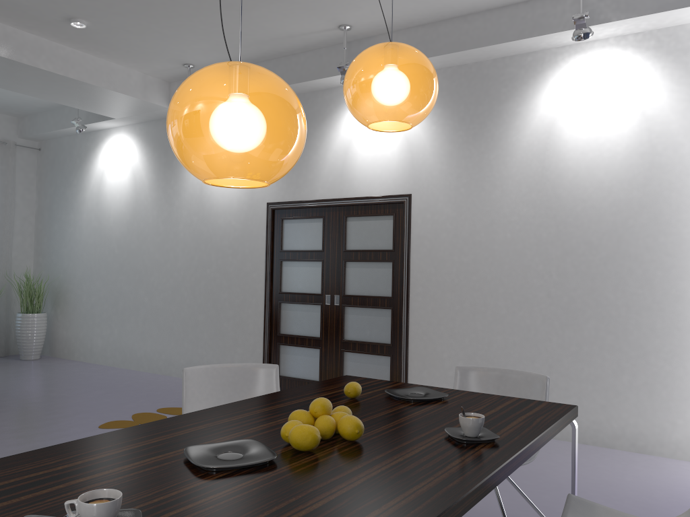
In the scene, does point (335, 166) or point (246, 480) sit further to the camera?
point (335, 166)

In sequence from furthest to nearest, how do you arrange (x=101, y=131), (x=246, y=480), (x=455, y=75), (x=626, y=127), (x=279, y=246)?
(x=101, y=131) → (x=279, y=246) → (x=455, y=75) → (x=626, y=127) → (x=246, y=480)

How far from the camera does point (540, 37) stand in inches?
186

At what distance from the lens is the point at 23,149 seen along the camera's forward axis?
350 inches

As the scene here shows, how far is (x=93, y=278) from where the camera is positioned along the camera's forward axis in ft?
26.9

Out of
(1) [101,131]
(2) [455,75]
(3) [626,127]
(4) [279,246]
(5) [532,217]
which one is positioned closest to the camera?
(3) [626,127]

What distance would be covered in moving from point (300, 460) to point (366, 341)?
4.22 m

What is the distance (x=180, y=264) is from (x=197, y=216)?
636 millimetres

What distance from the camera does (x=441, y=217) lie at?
5.42 metres

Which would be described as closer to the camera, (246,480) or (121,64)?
(246,480)

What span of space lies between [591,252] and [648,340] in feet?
2.53

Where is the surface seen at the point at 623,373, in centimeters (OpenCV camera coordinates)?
(213, 88, 456)

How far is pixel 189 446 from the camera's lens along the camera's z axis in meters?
1.69

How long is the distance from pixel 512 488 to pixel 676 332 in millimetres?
1785

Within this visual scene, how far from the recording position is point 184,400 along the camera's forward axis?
2.99 metres

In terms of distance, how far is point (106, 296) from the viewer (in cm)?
803

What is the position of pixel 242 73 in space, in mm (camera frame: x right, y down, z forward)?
(-245, -442, 1422)

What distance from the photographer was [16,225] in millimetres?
8814

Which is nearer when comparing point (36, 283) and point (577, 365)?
point (577, 365)

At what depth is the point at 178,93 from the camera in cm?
145

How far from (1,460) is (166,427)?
19.5 inches

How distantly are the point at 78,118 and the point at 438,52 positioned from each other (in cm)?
473

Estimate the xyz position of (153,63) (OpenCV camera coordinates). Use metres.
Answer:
(-2.04, -2.08, 6.38)
